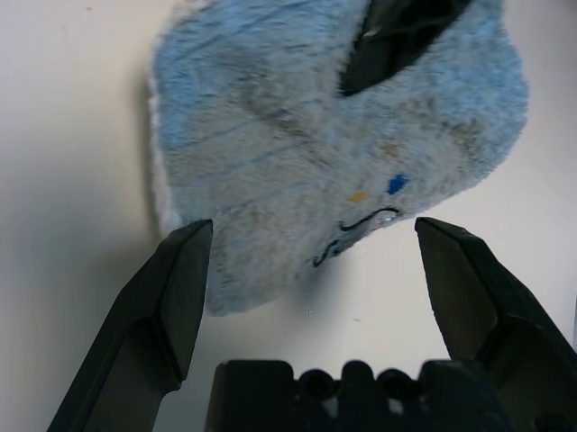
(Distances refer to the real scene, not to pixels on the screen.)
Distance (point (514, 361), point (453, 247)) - 3 cm
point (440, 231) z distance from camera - 11 cm
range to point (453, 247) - 10 cm
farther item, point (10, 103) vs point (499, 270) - Point (10, 103)
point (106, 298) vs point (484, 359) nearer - Point (484, 359)
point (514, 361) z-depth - 8 cm
